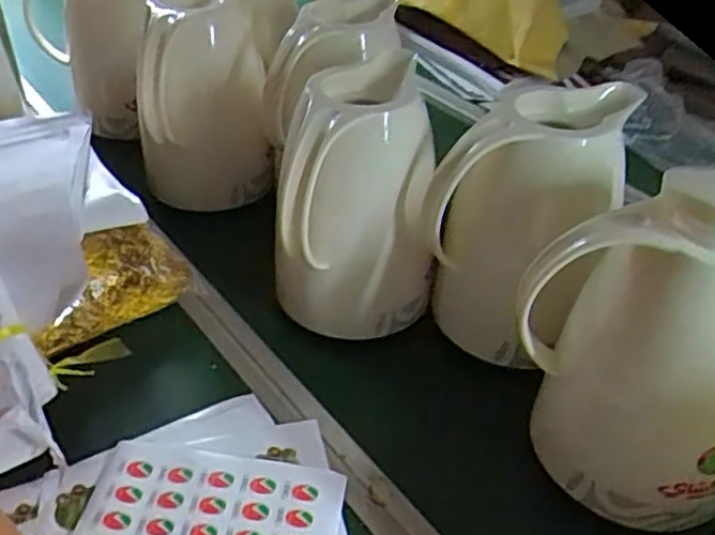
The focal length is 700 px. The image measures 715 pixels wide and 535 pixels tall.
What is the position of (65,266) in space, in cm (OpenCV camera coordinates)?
(-25.5, 0.0, 61.3)

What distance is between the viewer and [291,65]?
0.749 meters

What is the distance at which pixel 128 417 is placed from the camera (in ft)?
1.956

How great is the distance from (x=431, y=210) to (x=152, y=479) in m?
0.316

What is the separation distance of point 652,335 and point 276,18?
647mm

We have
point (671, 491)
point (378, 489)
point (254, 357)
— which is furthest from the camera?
point (254, 357)

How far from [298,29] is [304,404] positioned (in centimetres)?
38.0

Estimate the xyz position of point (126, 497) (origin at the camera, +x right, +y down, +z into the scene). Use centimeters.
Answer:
(-17.5, 17.5, 53.4)

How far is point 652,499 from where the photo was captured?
1.679 ft

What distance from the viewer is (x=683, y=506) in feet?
1.683

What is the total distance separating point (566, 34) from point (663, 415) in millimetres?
832

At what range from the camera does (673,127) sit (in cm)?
102.7

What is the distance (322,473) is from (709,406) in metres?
0.286

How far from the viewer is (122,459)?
557 millimetres

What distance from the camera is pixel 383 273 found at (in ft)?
2.178

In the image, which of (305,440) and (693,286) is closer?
(693,286)

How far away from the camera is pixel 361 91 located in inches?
25.39

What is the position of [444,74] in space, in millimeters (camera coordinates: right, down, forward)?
(144, -319, 1158)

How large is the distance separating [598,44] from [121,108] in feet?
2.531

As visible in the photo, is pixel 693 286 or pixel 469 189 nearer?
pixel 693 286

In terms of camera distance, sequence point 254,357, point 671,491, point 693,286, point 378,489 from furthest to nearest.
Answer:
1. point 254,357
2. point 378,489
3. point 671,491
4. point 693,286

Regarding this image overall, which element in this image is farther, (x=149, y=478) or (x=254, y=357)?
(x=254, y=357)

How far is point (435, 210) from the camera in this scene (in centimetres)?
60.7
